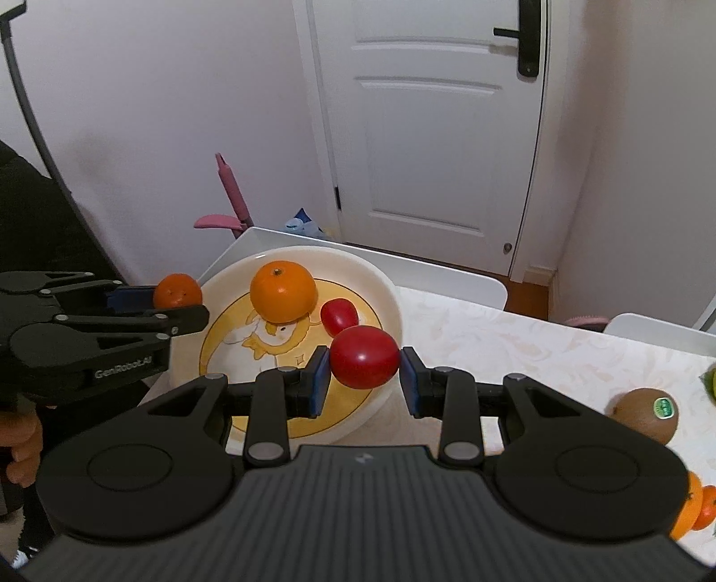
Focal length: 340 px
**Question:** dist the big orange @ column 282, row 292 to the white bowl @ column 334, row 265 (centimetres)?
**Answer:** About 6.4 centimetres.

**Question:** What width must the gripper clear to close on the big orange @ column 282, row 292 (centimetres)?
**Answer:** Just about 5.7 centimetres.

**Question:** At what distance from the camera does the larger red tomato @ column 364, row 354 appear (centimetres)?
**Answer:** It's about 13.1 centimetres away.

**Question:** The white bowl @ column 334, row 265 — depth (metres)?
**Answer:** About 0.313 metres.

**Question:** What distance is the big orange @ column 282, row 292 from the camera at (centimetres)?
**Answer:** Roughly 26.8 centimetres.

